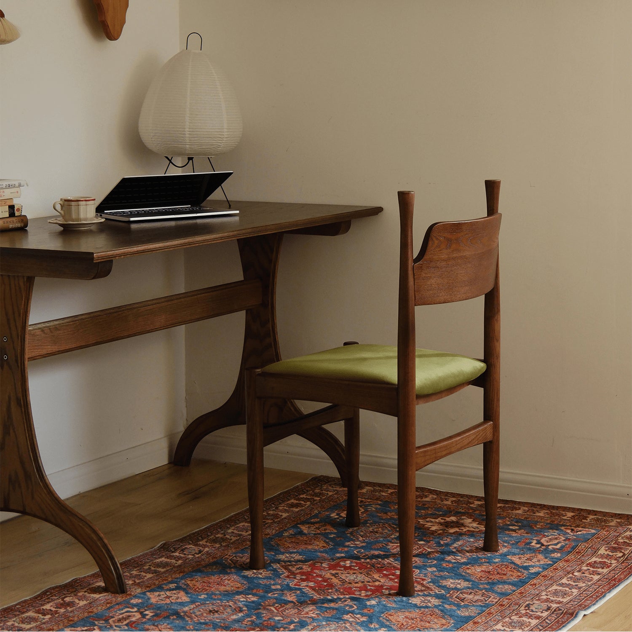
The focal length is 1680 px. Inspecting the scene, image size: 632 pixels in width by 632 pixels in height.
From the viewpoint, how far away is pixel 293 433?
4365mm

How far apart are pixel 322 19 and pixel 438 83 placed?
0.52 metres

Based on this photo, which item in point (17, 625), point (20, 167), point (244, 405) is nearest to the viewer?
point (17, 625)

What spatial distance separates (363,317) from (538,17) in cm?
120

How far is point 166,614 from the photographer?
3.70 metres

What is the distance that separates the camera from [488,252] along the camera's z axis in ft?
13.3

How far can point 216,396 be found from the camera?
6.05 meters

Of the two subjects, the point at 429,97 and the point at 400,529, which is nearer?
the point at 400,529

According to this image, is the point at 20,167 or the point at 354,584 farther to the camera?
the point at 20,167

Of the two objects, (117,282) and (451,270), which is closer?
(451,270)

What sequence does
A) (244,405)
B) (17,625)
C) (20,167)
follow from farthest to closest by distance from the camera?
(244,405)
(20,167)
(17,625)

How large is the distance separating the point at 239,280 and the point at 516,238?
1.08 meters

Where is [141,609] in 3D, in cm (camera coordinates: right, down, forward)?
(-39, 66, 375)

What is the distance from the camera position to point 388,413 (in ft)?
12.5

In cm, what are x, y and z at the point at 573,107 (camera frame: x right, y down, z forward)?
(74, -60, 482)

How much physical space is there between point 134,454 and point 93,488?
34cm

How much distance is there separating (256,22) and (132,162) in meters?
0.63

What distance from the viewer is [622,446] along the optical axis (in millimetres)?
4893

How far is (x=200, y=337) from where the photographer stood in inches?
239

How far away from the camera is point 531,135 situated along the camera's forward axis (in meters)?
4.94

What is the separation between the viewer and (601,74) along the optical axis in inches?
186

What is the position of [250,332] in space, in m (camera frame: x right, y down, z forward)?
(-0.22, 0.05, 5.62)

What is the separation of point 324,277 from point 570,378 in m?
1.01
